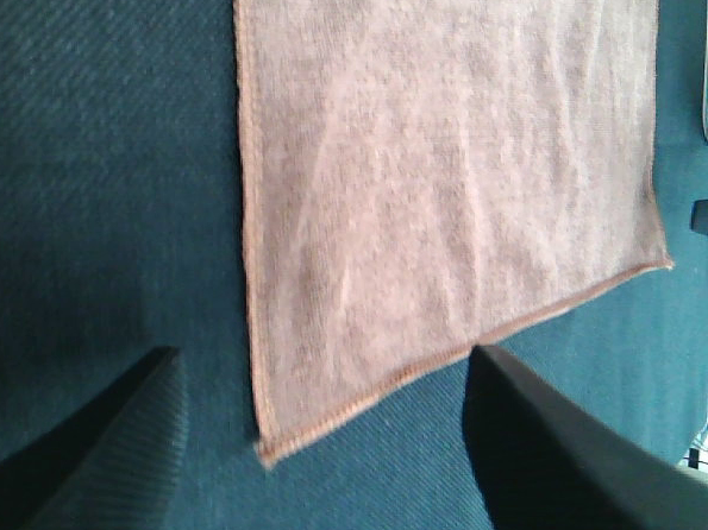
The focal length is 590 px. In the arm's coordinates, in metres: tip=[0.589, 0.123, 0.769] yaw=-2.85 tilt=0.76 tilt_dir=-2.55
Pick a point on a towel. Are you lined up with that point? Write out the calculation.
Towel: pixel (446, 177)
Going straight down, the gripper lands at: (212, 336)
Gap right in the picture ≈ 0.106 m
Gap up in the picture ≈ 0.037 m
Picture right, in the arm's axes = (cos(yaw), sin(yaw)) = (cos(-2.85), sin(-2.85)) = (-0.958, -0.287)
Picture up, in the arm's axes = (-sin(yaw), cos(yaw)) = (0.287, -0.958)
Move = gap right * picture right + gap up * picture up = 0.106 * (-0.958, -0.287) + 0.037 * (0.287, -0.958) = (-0.091, -0.066) m
Goal = tip + move = (0.589, 0.123) + (-0.091, -0.066) = (0.498, 0.057) m
Length of the move = sqrt((-0.091)^2 + (-0.066)^2) = 0.112 m
Lined up (within 0.02 m)? 0.112 >= 0.02, so no
